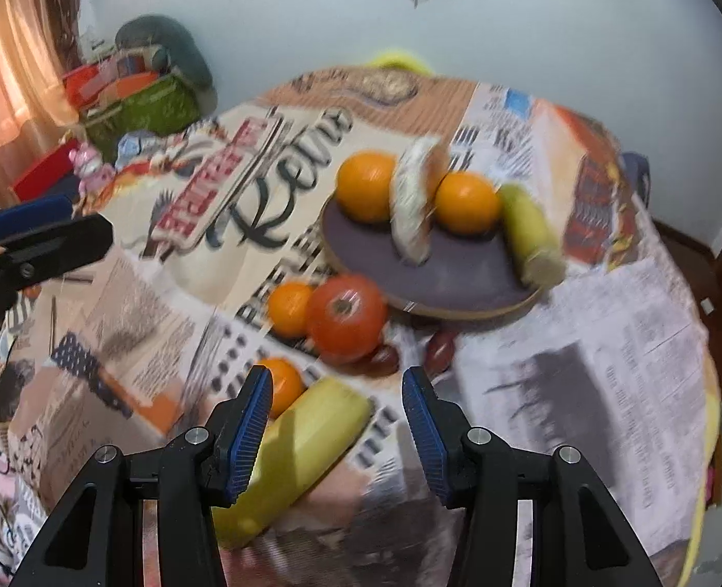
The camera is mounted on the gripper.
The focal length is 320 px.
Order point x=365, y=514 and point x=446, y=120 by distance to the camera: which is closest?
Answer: point x=365, y=514
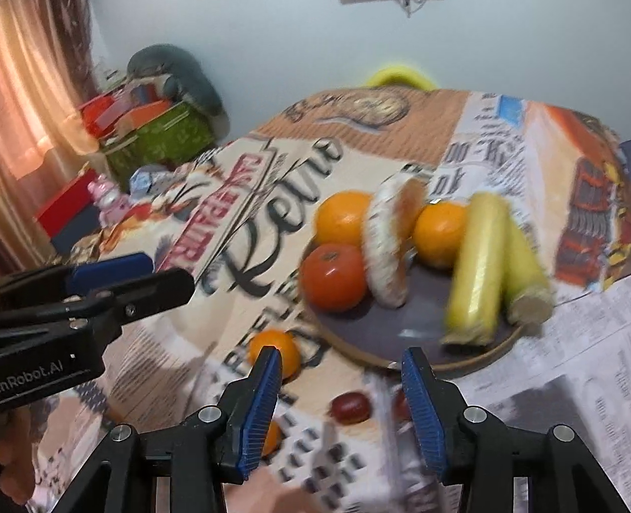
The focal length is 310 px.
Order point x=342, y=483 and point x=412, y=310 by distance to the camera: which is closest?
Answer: point x=342, y=483
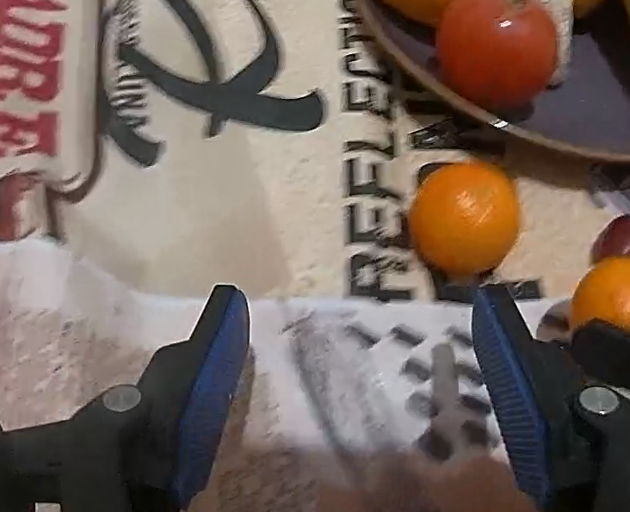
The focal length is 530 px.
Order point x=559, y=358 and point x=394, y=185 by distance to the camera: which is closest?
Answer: point x=559, y=358
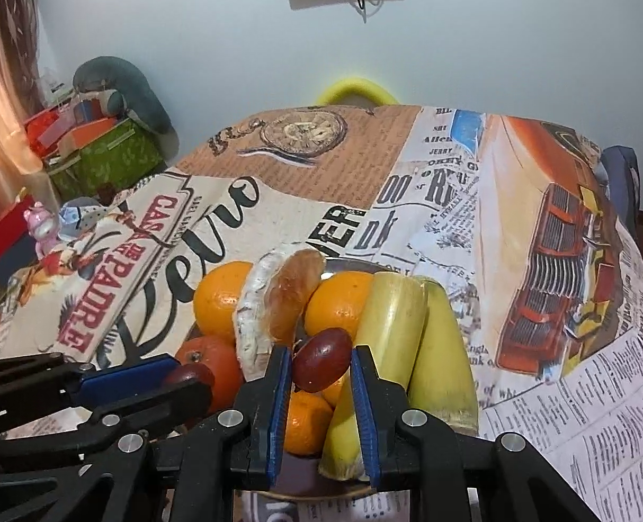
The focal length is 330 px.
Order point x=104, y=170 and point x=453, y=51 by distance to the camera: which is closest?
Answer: point x=453, y=51
